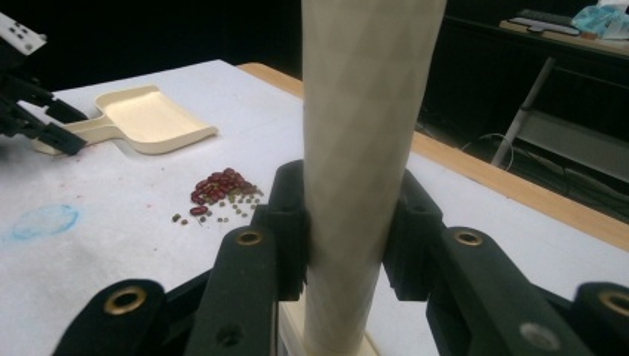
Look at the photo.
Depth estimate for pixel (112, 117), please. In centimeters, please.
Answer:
It's 44.9 cm away.
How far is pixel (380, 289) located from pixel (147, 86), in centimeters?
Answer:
Roughly 45.9 cm.
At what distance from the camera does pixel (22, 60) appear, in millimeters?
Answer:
Somewhere near 331 mm.
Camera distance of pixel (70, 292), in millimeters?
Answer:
The camera is 240 mm from pixel (70, 292).
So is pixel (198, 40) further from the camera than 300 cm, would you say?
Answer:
No.
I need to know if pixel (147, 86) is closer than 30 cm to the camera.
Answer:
No.
